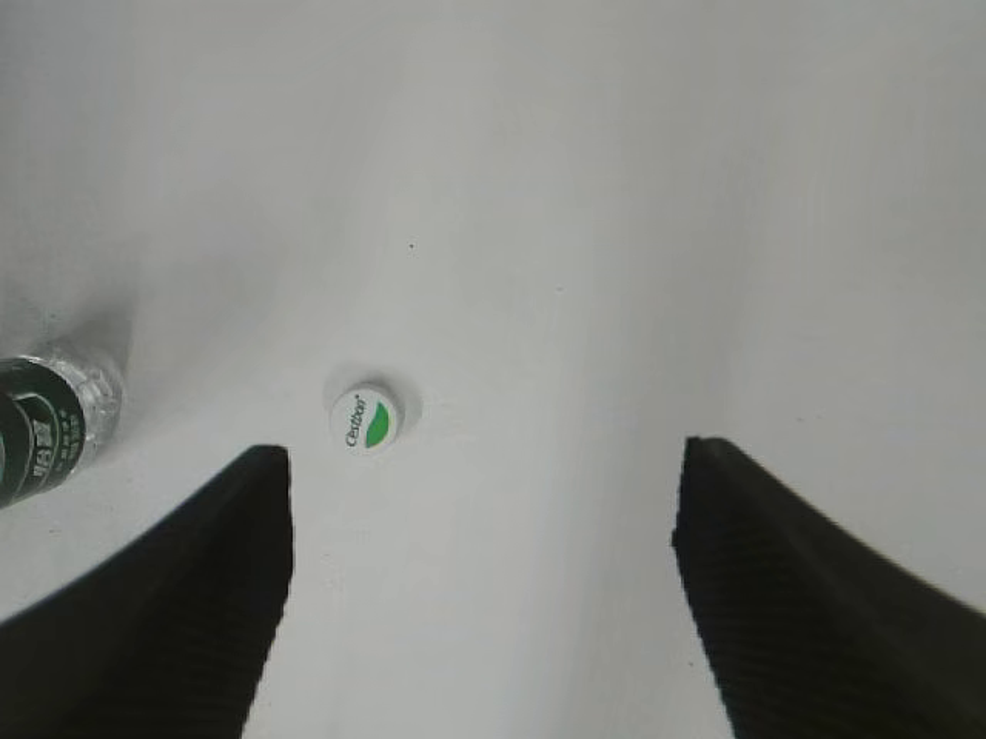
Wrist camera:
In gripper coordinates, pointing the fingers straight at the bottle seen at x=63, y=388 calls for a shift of 17.7 centimetres left and 7.8 centimetres down.
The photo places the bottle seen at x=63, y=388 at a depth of 32.3 centimetres.
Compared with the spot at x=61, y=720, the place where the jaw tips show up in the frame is higher.
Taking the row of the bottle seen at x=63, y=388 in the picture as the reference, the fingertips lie below it.
